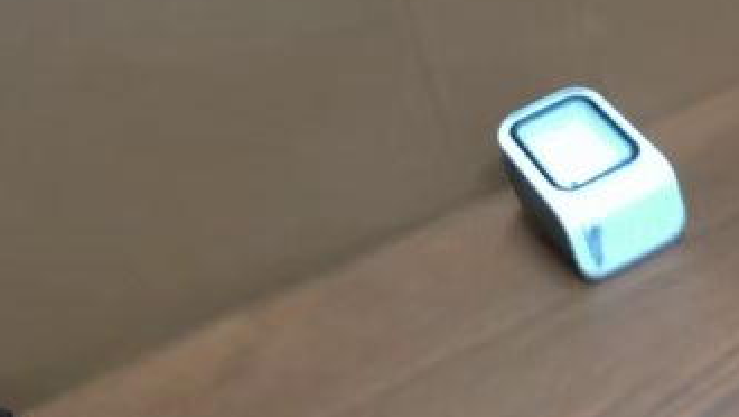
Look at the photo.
the spot at pixel 460,223 depth value:
638 mm
farther of the spot at pixel 711,404 and the scanner at 592,184:
The scanner at 592,184
the spot at pixel 157,155 z-depth:
588 mm
range to the spot at pixel 581,276:
528 mm
